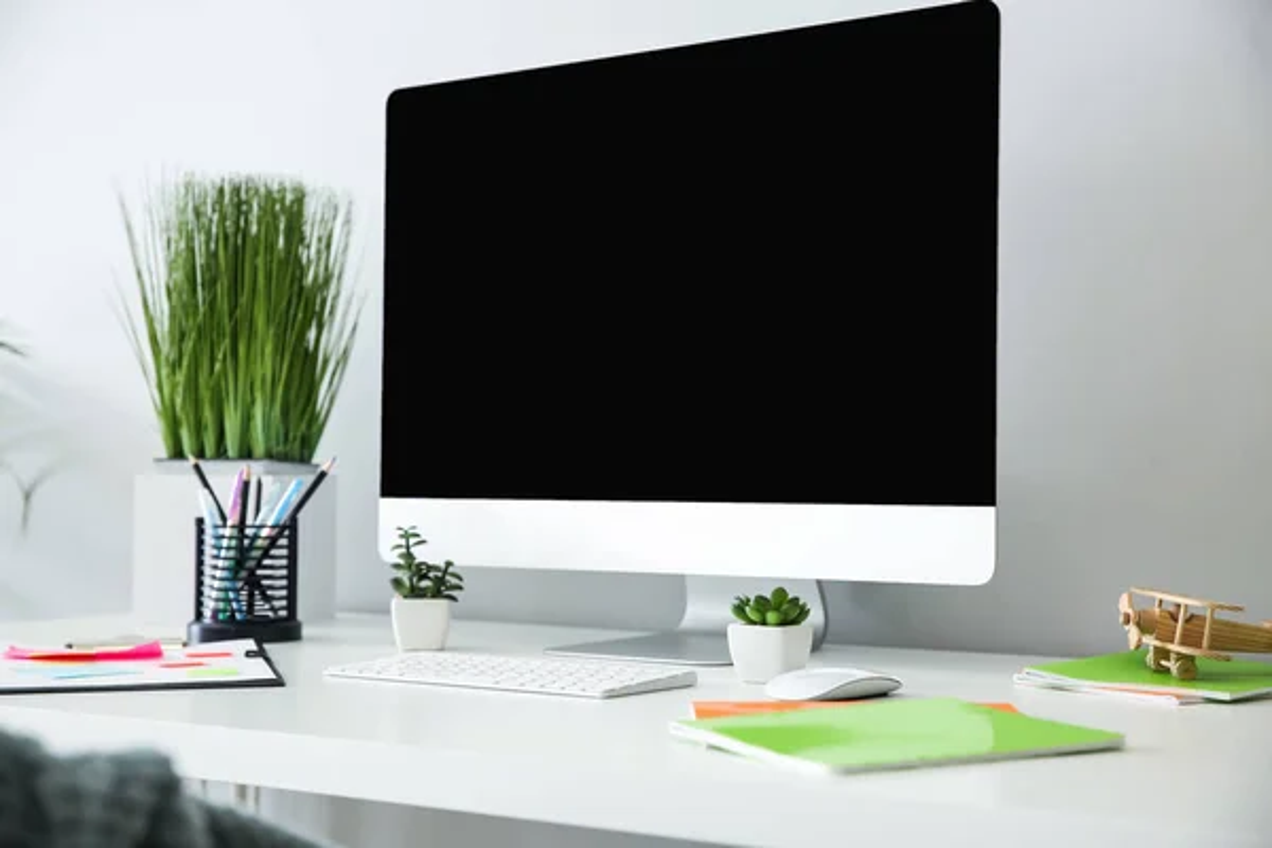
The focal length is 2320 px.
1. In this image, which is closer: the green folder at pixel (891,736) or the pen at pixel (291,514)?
the green folder
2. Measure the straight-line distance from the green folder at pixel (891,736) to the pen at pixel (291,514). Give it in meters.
0.73 m
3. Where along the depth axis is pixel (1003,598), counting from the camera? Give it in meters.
1.90 m
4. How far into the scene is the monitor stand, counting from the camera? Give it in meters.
1.85 m
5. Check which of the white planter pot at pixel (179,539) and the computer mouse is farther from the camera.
the white planter pot
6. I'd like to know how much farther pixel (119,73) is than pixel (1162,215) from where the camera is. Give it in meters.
0.62 m
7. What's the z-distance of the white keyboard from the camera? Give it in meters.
1.61 m
